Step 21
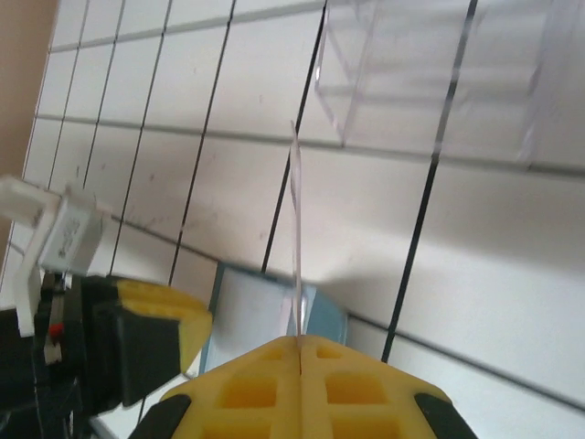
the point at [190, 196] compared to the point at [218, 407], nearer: point at [218, 407]
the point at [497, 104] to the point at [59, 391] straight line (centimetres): 26
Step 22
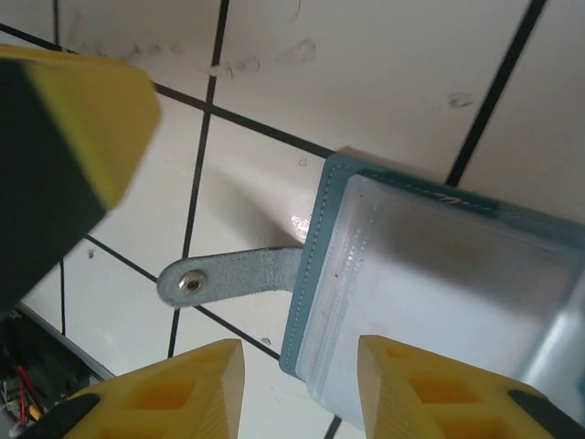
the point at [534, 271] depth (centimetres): 10
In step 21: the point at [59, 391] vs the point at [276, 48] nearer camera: point at [59, 391]
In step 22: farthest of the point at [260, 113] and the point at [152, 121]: point at [260, 113]
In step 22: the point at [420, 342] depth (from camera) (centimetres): 12
